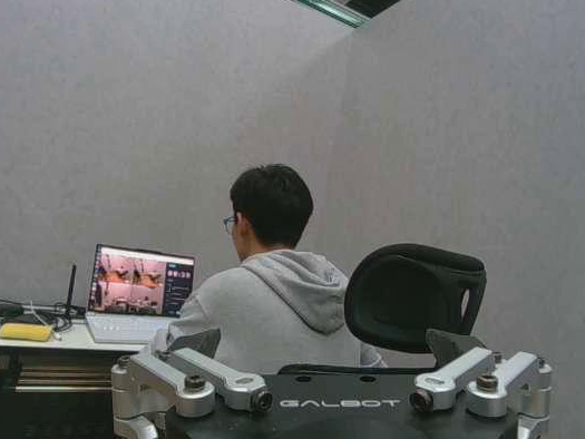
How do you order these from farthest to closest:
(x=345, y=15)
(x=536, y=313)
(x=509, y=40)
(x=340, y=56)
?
1. (x=345, y=15)
2. (x=340, y=56)
3. (x=509, y=40)
4. (x=536, y=313)

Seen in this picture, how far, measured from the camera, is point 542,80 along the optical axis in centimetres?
116.2

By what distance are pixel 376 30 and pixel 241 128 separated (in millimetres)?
729

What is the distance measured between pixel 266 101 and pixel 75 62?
0.741m

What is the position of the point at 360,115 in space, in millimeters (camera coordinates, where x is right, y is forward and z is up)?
(297, 1917, 452)

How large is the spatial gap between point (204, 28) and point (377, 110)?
0.772 meters

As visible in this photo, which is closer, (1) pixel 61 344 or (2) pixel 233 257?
(1) pixel 61 344

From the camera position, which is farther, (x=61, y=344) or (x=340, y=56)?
(x=340, y=56)

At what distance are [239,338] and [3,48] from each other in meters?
1.359

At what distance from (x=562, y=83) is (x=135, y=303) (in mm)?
1429

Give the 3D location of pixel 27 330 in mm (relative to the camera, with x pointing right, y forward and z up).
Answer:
(-695, 1148, -292)

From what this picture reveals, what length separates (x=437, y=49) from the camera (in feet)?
5.086

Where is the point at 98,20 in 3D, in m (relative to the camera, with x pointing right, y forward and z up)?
(-0.700, 1.621, 0.719)

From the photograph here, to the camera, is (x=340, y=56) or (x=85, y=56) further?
(x=340, y=56)

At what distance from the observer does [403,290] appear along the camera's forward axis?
64.1cm

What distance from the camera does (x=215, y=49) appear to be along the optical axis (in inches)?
71.35

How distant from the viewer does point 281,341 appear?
2.691ft

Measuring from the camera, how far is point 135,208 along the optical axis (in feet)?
5.541

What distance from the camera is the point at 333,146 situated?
2064 millimetres

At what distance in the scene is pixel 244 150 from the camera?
73.97 inches

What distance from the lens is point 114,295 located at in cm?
145.3

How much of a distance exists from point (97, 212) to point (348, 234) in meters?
0.977

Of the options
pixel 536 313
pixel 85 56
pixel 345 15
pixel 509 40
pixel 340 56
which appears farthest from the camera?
pixel 345 15
